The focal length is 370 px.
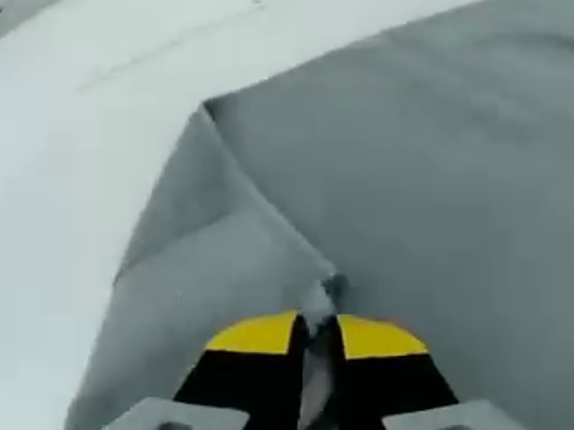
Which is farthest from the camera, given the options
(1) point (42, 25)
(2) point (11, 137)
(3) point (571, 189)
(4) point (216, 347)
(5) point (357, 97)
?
(1) point (42, 25)

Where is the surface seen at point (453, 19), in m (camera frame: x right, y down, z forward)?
(0.152, -0.174, 0.274)

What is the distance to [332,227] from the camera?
0.17 meters

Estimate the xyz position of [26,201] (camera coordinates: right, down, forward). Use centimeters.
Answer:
(-19.8, -0.3, 22.8)

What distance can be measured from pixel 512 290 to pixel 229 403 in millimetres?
124

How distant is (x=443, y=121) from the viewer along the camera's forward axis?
0.652 feet

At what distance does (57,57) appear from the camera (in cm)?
39.6

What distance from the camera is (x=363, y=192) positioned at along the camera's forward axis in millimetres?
180

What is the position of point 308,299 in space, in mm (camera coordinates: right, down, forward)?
(8, 33, 138)

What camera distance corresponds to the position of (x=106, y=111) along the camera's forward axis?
0.28 meters

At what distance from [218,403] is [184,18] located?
41.5 cm

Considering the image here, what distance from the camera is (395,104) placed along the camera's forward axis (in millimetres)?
216

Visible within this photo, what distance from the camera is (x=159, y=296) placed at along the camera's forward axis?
6.04 inches

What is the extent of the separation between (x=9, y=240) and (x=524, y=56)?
1.362ft

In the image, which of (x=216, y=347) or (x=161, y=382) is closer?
(x=216, y=347)

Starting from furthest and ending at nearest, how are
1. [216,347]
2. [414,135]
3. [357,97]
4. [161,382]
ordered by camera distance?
[357,97], [414,135], [161,382], [216,347]

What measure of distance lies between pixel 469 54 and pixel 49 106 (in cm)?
39.9

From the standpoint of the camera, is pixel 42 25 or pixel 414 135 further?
pixel 42 25

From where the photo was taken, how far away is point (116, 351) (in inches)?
5.55

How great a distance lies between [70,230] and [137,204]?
0.05 metres

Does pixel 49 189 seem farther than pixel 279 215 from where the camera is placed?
Yes

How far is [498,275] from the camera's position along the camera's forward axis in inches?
5.48
